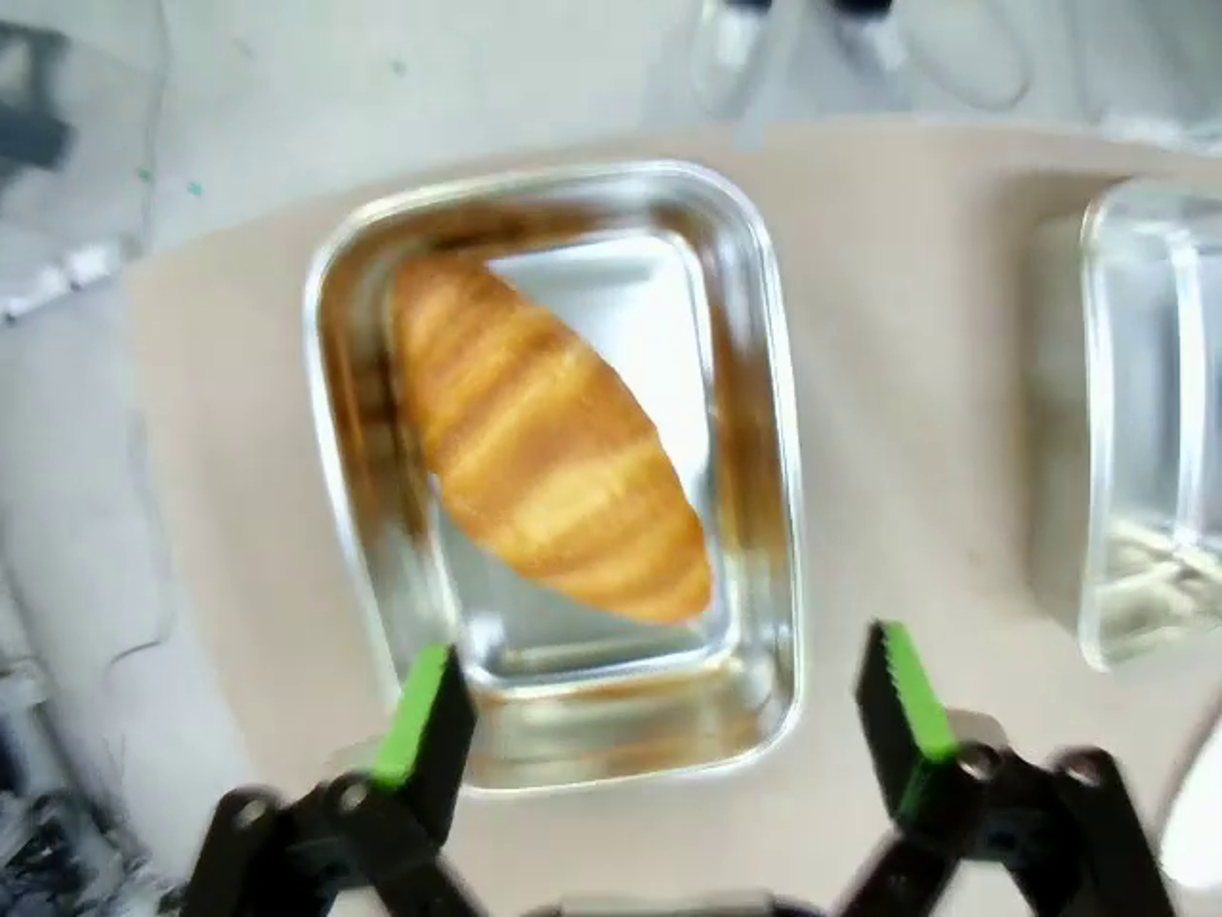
**Question:** The container at pixel x=652, y=258 — how wide is it in reality? Answer in centimeters. Answer in a sentence.
**Answer:** It measures about 13.2 centimetres.

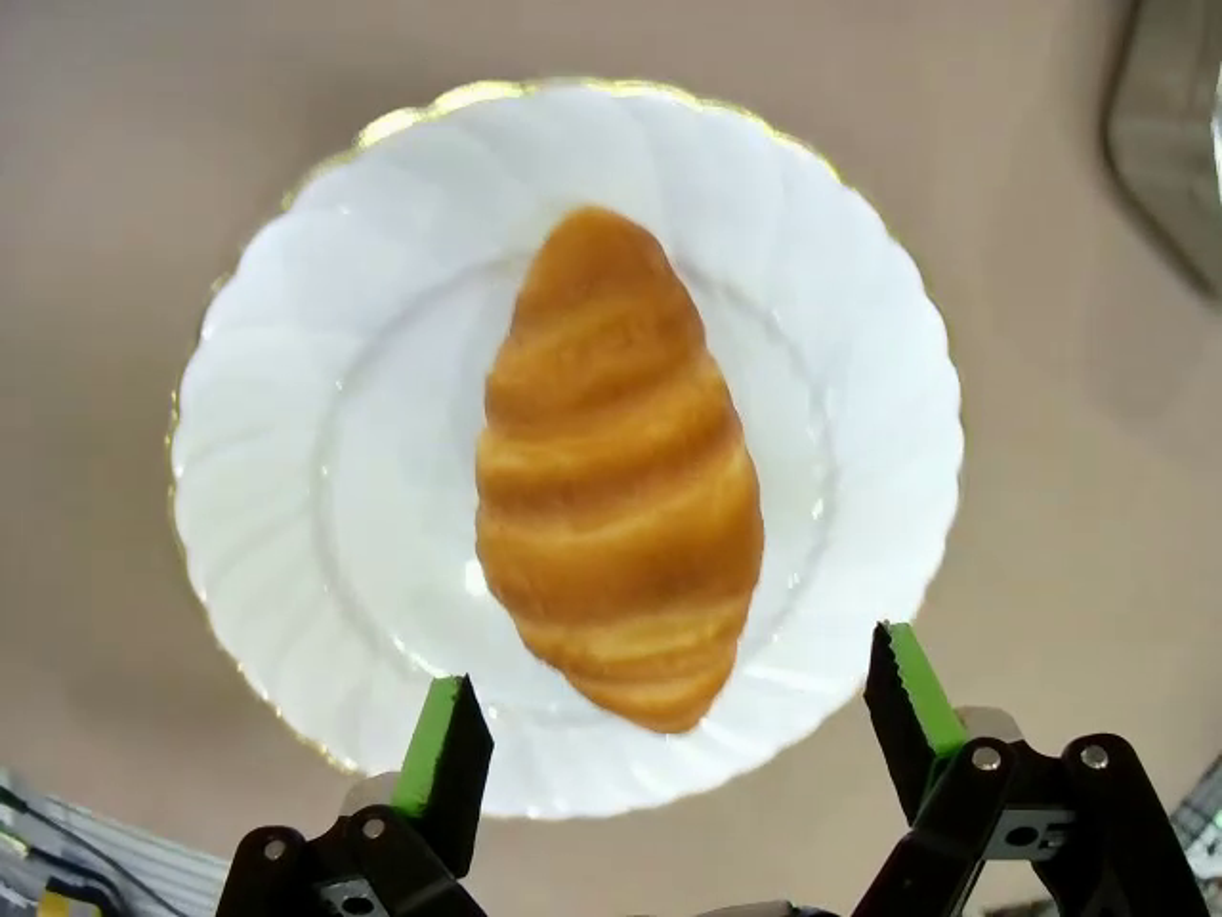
**Question:** The croissant — how wide is it in reality? Answer in centimeters. Answer in a sentence.
**Answer:** It measures about 6.4 centimetres.

